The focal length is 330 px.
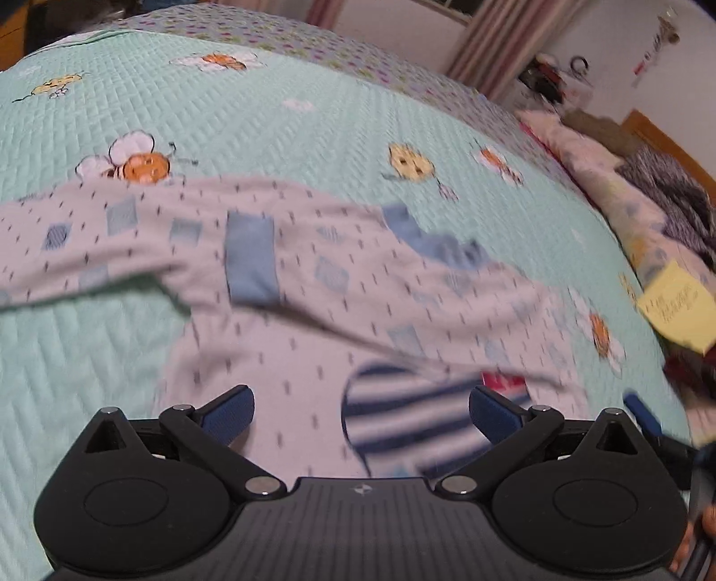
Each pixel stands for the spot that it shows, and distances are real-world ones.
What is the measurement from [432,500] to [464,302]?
0.742ft

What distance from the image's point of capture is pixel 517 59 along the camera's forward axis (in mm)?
1571

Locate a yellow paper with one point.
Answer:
[676, 309]

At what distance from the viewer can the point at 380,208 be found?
0.299 metres

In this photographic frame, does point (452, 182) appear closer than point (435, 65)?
Yes

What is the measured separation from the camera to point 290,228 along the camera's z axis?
0.236m

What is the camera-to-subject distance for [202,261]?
0.190 metres

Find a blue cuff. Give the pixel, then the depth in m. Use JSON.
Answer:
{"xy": [249, 257], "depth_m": 0.203}

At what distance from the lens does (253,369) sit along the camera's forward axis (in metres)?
0.173

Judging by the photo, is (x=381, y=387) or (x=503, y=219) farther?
(x=503, y=219)

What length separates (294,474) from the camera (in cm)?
15.0

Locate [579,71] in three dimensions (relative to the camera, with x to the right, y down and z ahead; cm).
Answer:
(153.9, -168.4, 152.9)

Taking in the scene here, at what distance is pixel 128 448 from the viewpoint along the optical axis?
0.204ft

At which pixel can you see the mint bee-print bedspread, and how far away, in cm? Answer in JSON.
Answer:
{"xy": [278, 130], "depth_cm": 34.4}

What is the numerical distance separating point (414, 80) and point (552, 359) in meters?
0.944

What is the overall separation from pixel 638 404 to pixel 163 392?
0.375 meters

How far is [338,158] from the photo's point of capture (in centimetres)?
35.1

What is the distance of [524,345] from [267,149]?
317 millimetres

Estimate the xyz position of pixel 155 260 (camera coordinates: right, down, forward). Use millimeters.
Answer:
(-125, -30, 174)
